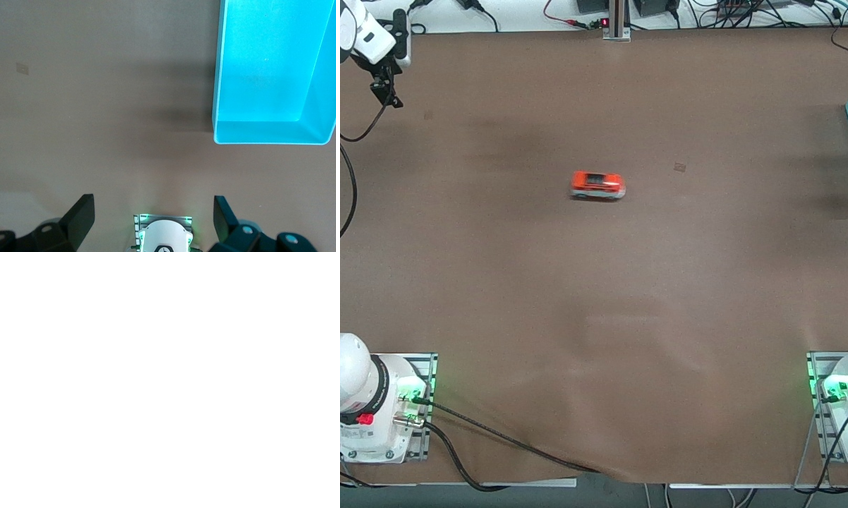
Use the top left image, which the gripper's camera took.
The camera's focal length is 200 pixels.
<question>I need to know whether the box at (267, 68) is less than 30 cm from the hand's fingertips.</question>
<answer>no</answer>
